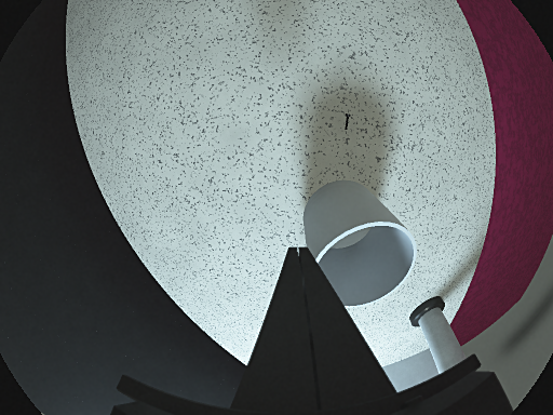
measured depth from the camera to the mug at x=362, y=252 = 21.1 cm.
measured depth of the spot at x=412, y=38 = 12.3 cm.
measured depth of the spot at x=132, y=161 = 20.8 cm.
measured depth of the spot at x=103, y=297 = 26.3 cm.
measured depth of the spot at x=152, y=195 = 22.7 cm.
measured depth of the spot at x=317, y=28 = 13.7 cm.
